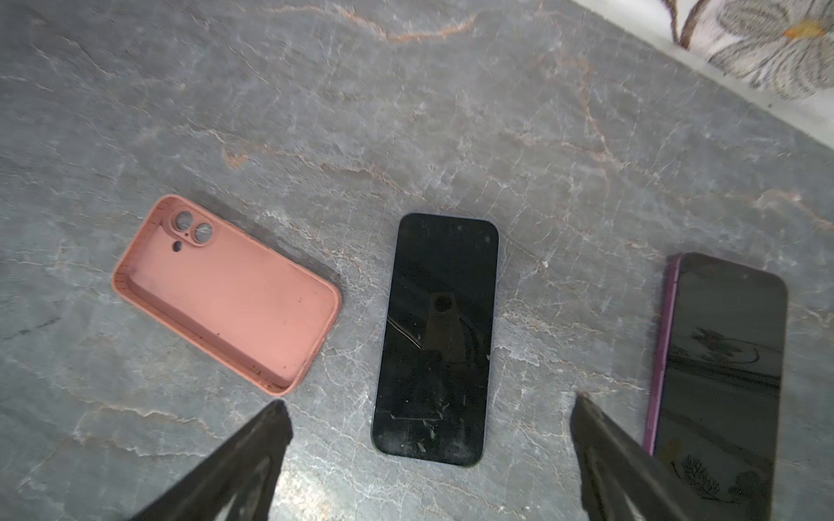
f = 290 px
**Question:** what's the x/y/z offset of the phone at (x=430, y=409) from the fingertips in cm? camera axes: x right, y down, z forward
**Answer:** (0.3, 4.3, 8.9)

